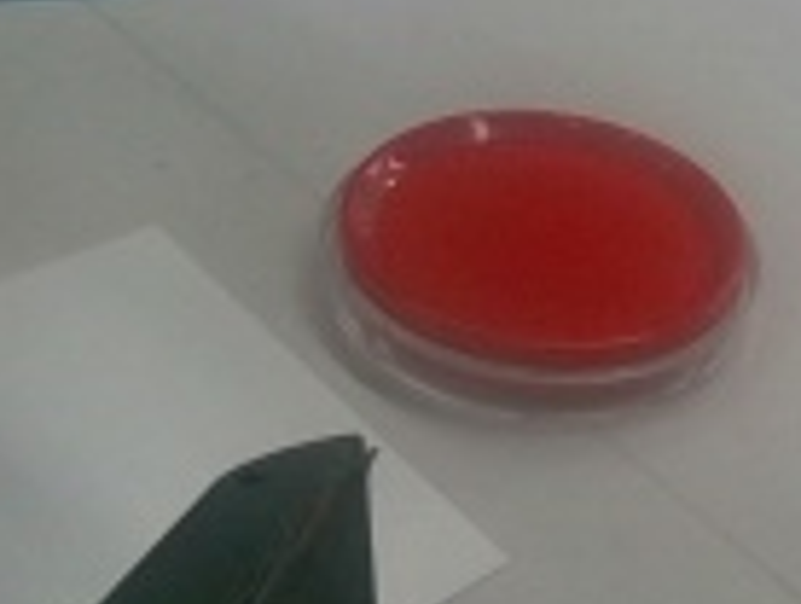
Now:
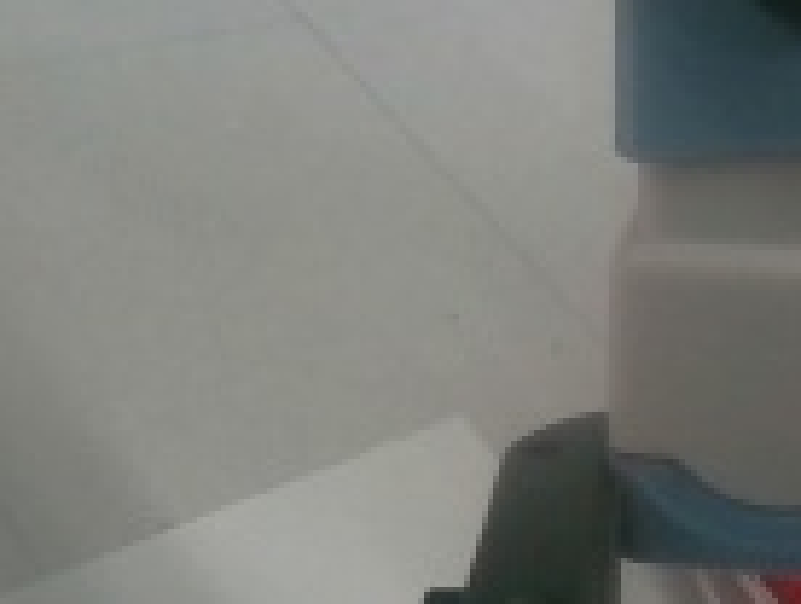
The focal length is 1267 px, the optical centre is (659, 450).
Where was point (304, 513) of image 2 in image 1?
[21, 294]
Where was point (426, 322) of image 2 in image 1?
[138, 169]
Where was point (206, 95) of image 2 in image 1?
out of view
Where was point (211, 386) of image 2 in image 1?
out of view
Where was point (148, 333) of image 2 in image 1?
out of view
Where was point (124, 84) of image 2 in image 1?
out of view
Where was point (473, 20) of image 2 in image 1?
out of view
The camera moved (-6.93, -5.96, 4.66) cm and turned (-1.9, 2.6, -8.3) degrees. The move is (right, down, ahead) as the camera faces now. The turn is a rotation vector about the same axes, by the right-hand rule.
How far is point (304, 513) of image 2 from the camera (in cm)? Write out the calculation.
Match in image 1: (21, 294)
Lens distortion: small
With the camera's turn undone = (21, 294) rotated by (1.9, -2.6, 8.3) degrees = (-23, 149)
Parallax in y = 149 - 513 = -364 px
Pixels from centre = 149 - 450 = -301 px
Depth = (focal length * move down - pixels from centre * move ahead) / parallax = (1267 * (-5.96) - (-301) * 4.66) / (-364) = (-7551.32 - (-1402.66)) / (-364) = -6148.66 / (-364) = 16.9 cm
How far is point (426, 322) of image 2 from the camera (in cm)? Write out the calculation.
Match in image 1: (138, 169)
Lens distortion: small
With the camera's turn undone = (138, 169) rotated by (1.9, -2.6, 8.3) degrees = (115, 40)
Parallax in x = 115 - 426 = -311 px
Pixels from centre = 115 - 659 = -544 px
Depth = (focal length * move right - pixels from centre * move ahead) / parallax = (1267 * (-6.93) - (-544) * 4.66) / (-311) = (-8780.31 - (-2535.04)) / (-311) = -6245.27 / (-311) = 20.1 cm
